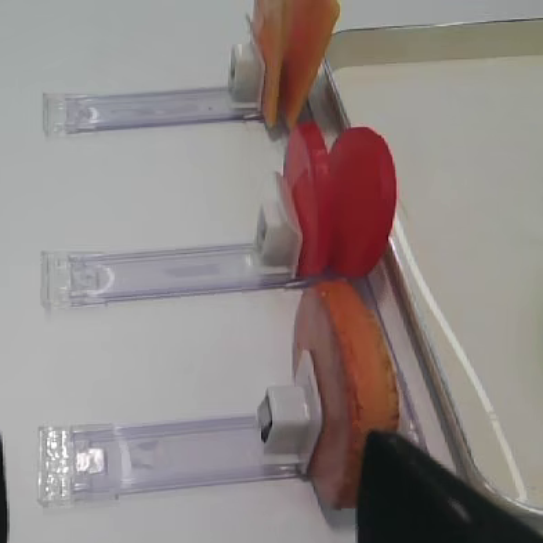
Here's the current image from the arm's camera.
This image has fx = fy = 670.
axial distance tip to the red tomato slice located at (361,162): 24.3 centimetres
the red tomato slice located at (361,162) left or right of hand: right
